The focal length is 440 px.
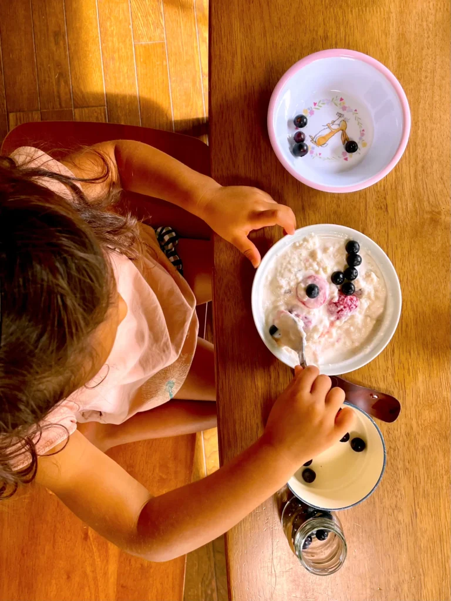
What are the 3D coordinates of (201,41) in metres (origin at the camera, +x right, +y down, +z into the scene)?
(-0.07, -0.79, 1.33)

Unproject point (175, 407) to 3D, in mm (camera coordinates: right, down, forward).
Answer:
(-101, 217, 888)

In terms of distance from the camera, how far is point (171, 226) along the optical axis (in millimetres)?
887

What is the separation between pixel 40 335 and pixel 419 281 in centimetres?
49

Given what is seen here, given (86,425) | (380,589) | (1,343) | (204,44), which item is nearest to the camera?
(1,343)

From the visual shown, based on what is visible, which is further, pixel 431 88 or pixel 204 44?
pixel 204 44

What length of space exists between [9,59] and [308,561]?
5.19 feet

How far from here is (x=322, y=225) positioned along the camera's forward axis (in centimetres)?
59

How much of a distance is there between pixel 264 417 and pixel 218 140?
0.39 meters

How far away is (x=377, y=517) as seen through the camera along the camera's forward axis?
0.58 metres

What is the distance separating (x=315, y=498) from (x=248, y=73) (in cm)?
59

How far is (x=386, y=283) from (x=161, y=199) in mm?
458

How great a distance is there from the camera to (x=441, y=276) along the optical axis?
606 mm

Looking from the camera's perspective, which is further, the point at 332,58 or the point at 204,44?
the point at 204,44

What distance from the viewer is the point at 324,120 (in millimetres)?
644

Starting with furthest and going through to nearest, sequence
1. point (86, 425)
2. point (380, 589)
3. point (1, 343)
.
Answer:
1. point (86, 425)
2. point (380, 589)
3. point (1, 343)

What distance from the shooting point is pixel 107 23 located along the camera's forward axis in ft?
4.44

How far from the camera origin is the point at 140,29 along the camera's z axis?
1.35m

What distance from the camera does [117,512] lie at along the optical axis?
2.01 ft

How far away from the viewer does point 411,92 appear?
0.62 meters

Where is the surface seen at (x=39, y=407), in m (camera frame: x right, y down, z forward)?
(-0.21, 0.12, 0.50)

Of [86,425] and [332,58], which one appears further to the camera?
[86,425]

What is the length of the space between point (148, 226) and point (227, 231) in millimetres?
288
